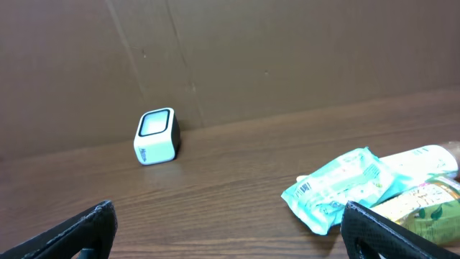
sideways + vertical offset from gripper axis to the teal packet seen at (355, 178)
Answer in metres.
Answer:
right: 0.153, down: 0.100
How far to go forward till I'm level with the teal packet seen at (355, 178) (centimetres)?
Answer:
15.8
